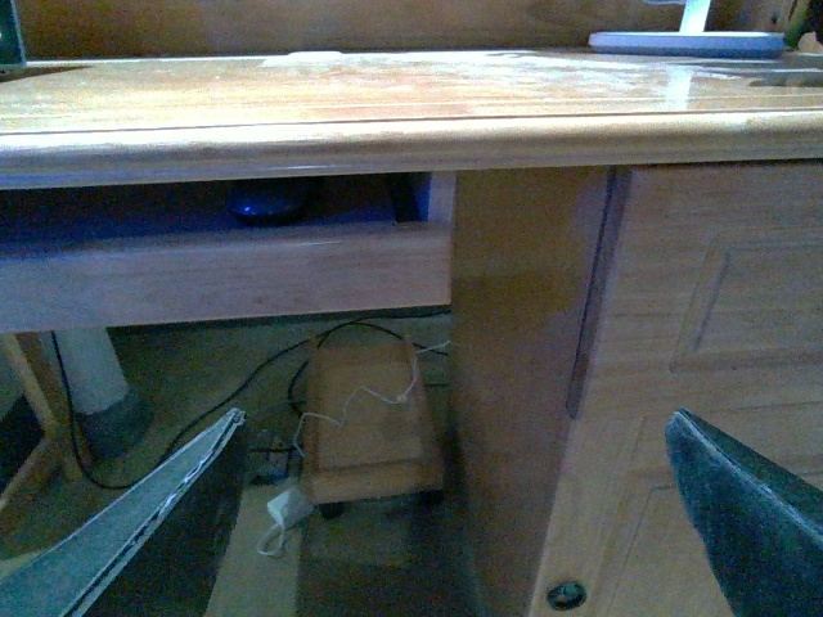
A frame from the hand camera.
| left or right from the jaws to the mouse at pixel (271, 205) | Left. |
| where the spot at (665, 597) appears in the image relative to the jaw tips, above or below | Below. |
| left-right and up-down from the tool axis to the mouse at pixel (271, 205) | Left: 90 millimetres / down: 23 millimetres. |
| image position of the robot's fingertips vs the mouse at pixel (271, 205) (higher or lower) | Lower. |
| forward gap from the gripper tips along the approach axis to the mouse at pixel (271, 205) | 211 millimetres. |
